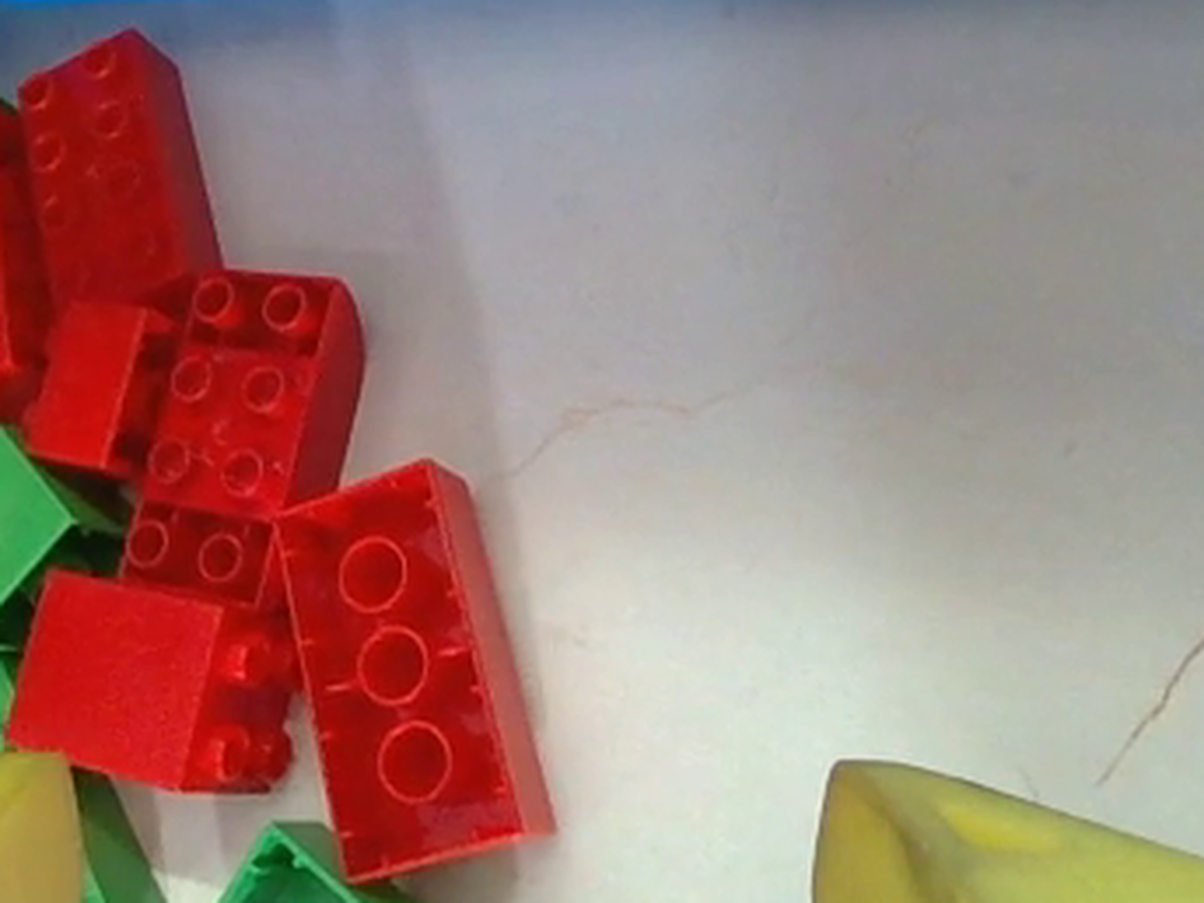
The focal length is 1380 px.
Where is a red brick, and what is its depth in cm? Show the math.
Location: (411, 666)
Edge pixels: (359, 483), (454, 860)
Apparent span = √((454 - 359)² + (860 - 483)²) = 389 px
True span ≈ 6.4 cm
Depth = focal length · true span / apparent span = 1380 · 6.4 / 389 = 22.7 cm
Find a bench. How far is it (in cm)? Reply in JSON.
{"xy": [894, 372], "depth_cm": 23.4}
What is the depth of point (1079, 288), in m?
0.23
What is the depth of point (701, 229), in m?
0.26
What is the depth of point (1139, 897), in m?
0.07
